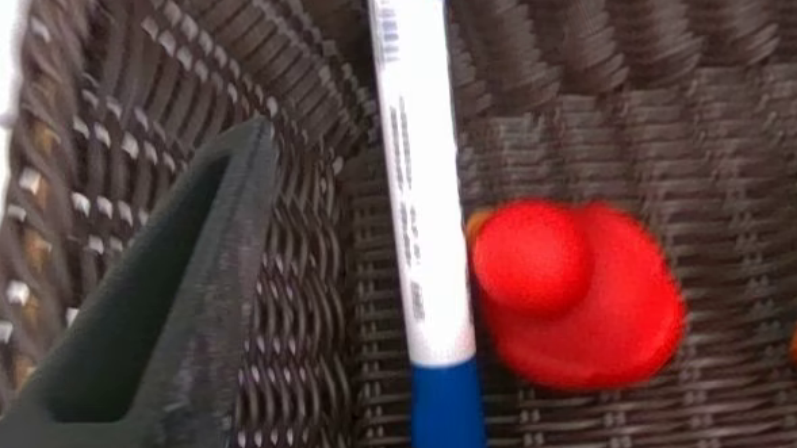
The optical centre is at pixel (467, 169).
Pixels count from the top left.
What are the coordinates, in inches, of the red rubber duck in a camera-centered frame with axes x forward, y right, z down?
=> [8.0, 1.0, 1.2]
